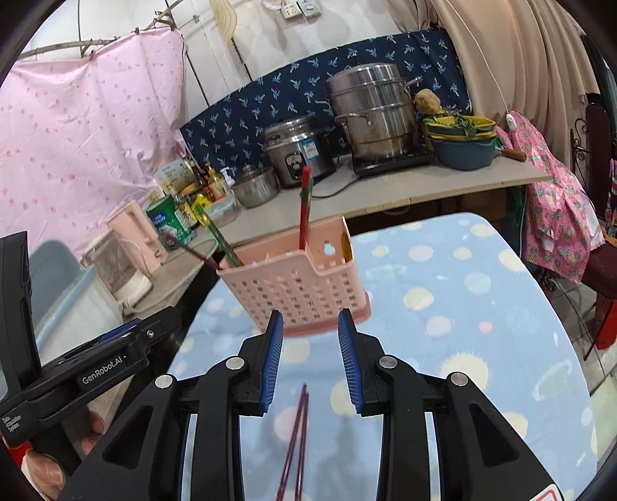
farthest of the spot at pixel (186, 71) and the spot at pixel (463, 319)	spot at pixel (186, 71)
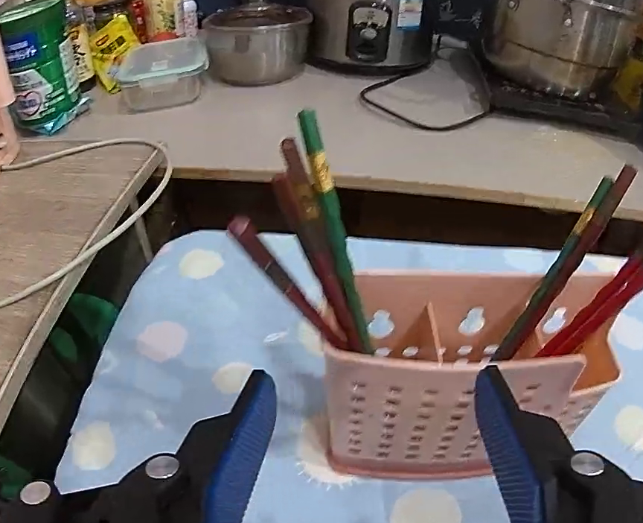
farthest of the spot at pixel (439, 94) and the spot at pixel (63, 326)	spot at pixel (439, 94)
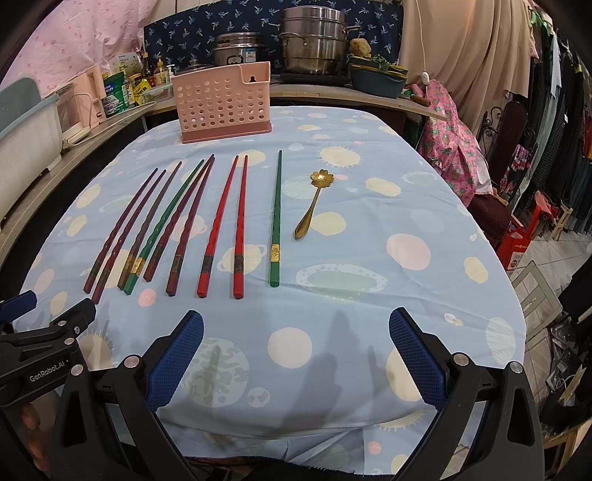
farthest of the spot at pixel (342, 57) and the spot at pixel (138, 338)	spot at pixel (342, 57)
